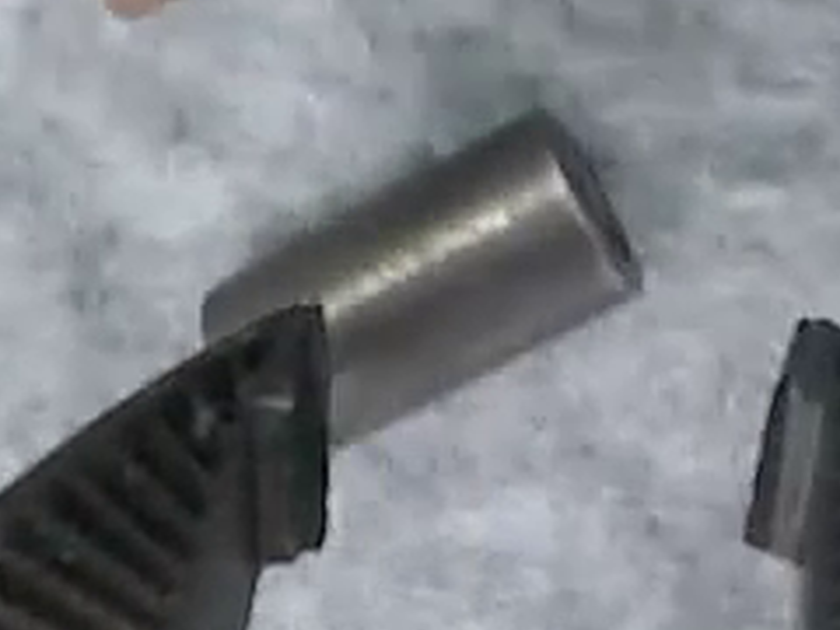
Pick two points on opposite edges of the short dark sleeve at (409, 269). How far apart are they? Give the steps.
Physical span ≈ 1.7 cm
Edge pixels: (371, 195), (465, 379)
Span in the image = √((465 - 371)² + (379 - 195)²) = 207 px
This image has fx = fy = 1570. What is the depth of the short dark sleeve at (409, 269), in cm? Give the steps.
Distance from the camera = focal length · physical span / span in the image = 1570 · 1.7 / 207 = 12.9 cm
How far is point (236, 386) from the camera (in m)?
0.115
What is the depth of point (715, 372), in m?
0.146
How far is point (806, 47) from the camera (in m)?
0.137
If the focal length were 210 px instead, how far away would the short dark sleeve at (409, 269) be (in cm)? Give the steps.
Distance from the camera = focal length · physical span / span in the image = 210 · 1.7 / 207 = 1.7 cm
